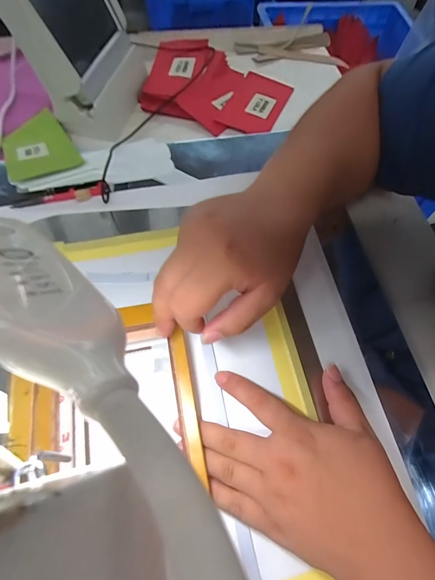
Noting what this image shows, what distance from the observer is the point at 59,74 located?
39.5 centimetres

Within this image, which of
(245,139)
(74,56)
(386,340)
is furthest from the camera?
(74,56)

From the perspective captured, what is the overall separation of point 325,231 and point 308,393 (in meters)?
0.215

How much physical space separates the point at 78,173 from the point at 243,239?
0.283 metres

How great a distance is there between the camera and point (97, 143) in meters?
0.461

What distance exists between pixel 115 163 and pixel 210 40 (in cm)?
34.4

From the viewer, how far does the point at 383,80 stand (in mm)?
305

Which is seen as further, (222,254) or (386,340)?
(386,340)

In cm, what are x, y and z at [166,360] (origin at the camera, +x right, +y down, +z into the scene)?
(-4.5, 7.0, 26.5)

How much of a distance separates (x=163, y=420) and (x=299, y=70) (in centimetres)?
61.4

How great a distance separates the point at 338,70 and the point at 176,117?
0.321 m

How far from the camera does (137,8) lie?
1.394 metres

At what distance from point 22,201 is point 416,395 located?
0.527 metres

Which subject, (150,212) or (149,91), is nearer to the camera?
(150,212)

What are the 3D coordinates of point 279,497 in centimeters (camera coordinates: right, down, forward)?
(4.5, 14.8, 17.6)

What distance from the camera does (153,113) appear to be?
0.479 m

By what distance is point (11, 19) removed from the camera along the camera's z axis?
1.189 feet

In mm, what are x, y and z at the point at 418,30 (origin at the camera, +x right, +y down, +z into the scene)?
(355, -439, 530)

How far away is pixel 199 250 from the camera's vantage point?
0.191m

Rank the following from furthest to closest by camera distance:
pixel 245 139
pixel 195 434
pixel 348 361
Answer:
pixel 245 139
pixel 348 361
pixel 195 434

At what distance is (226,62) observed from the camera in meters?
0.535

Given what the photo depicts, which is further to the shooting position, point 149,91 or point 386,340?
point 149,91

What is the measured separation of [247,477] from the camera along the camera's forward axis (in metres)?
0.189
